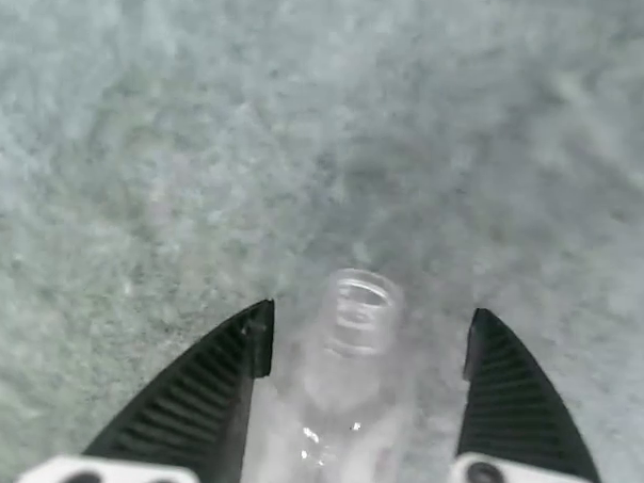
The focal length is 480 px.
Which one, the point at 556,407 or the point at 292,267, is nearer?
the point at 556,407

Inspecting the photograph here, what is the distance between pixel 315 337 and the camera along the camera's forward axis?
0.141 meters

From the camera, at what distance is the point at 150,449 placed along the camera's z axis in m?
0.083

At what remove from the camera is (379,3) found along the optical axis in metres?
0.107

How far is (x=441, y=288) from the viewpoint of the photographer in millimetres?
136

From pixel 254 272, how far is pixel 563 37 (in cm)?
9.6

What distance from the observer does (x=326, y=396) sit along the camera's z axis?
14.2 centimetres

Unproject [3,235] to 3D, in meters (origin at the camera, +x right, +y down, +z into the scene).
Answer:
(-0.087, -0.002, 0.133)

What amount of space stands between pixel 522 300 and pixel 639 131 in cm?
5.2

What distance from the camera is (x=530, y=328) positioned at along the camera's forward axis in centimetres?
14.1

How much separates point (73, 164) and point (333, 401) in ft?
0.316

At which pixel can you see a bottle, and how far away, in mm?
[345,411], 145 mm

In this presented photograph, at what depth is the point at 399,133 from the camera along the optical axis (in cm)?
11.8

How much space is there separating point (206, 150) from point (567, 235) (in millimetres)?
97

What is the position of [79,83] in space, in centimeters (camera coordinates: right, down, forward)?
(-5.8, -3.8, 11.6)

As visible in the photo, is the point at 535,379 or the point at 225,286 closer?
the point at 535,379

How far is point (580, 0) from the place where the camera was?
0.347 ft
